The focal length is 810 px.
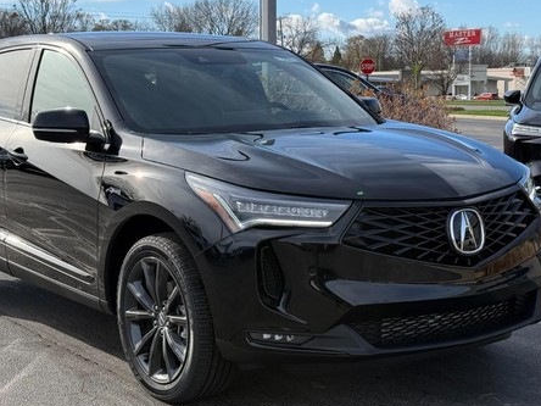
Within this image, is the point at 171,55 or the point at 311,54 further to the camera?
the point at 311,54

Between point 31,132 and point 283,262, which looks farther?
point 31,132

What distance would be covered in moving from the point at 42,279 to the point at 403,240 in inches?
89.9

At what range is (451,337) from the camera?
3.52 meters

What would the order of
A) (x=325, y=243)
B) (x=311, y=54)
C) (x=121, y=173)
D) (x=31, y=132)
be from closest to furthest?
(x=325, y=243), (x=121, y=173), (x=31, y=132), (x=311, y=54)

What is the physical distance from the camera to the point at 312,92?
5.07 metres

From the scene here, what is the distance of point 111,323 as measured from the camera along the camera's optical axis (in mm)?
5149

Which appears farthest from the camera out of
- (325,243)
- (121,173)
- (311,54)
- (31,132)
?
(311,54)

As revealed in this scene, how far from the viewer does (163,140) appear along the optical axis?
3908mm

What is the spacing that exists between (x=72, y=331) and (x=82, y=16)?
45.5 meters

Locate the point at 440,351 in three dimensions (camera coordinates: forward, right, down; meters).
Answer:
(3.46, 0.72, 0.63)

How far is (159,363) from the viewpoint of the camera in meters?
3.88

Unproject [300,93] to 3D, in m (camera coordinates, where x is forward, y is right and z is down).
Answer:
(4.98, 0.18, -0.68)

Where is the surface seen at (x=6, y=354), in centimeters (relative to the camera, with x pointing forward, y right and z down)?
(456, -149, 85)

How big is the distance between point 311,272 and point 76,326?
2340 mm

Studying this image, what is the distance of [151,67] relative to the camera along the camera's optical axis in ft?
15.1

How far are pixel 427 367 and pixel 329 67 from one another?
10746 millimetres

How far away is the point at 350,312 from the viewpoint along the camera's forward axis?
3281mm

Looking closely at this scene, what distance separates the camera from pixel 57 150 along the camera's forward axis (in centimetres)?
442

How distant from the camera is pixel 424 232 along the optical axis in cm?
338

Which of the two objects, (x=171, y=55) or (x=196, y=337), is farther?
(x=171, y=55)

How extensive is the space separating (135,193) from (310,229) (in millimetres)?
959

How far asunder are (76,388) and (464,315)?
6.32 feet
